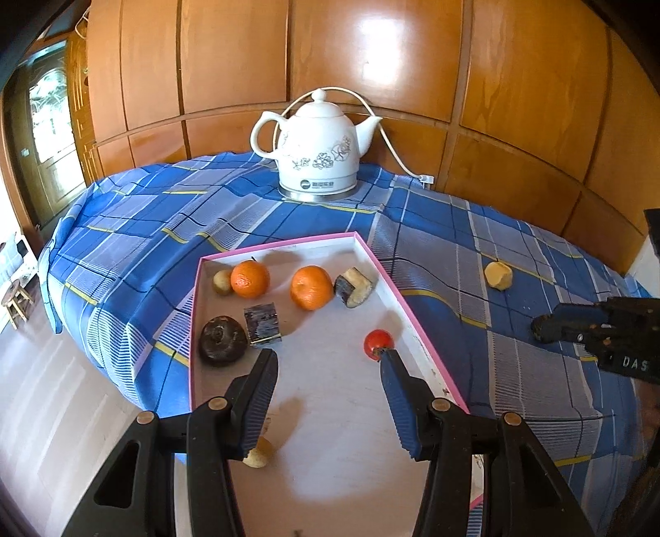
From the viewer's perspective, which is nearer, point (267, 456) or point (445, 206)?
point (267, 456)

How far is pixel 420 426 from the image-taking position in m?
0.068

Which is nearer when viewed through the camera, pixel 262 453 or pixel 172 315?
pixel 262 453

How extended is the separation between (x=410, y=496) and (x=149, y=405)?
237mm

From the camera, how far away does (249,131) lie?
22.60 inches

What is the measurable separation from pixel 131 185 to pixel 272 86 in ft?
1.577

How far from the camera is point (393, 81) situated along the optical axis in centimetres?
39.2

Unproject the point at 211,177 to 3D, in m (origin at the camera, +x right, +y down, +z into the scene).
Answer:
(-0.283, -0.270, 0.529)

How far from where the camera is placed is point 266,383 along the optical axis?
9.5cm

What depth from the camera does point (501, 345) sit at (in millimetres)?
227

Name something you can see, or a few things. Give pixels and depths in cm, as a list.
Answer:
- pink-rimmed white tray (330,371): 20.3 cm
- red tomato (378,341): 20.1 cm
- white kettle (318,149): 36.2 cm
- dark round fruit (223,341): 19.2 cm

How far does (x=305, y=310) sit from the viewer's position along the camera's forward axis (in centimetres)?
24.8

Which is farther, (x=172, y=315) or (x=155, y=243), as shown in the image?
(x=155, y=243)

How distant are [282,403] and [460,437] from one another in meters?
0.152

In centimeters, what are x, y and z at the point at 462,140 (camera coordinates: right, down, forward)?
(29.7, -32.4, 43.1)

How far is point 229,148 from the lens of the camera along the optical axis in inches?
24.63

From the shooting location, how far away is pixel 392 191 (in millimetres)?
477

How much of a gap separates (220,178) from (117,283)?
1.204 feet
